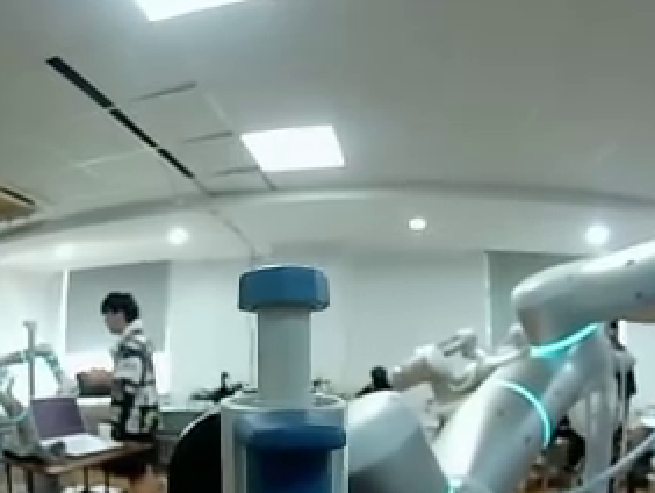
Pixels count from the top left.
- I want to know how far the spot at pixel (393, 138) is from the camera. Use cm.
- 326.3 cm
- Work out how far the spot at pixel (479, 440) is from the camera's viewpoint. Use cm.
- 39.8 cm
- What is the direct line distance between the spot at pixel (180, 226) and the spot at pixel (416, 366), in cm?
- 335.0 cm
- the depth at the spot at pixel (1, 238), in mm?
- 4297 mm
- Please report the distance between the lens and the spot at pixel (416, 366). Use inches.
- 69.3 in
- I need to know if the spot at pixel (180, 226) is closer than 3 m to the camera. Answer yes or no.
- no
